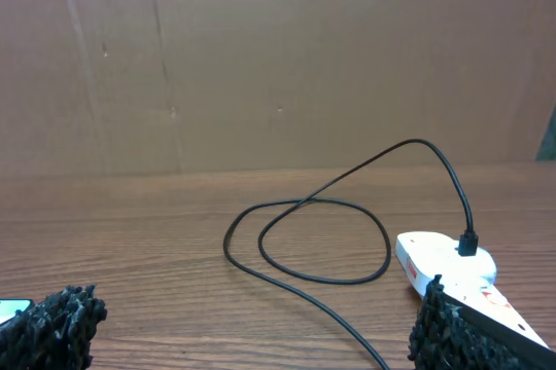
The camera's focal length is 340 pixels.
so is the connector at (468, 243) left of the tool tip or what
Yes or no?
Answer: no
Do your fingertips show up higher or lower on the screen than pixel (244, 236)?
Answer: lower
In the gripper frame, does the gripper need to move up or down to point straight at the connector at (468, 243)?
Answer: down
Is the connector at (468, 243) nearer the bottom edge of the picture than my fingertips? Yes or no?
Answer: no
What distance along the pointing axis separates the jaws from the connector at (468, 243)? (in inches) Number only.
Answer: 6.7
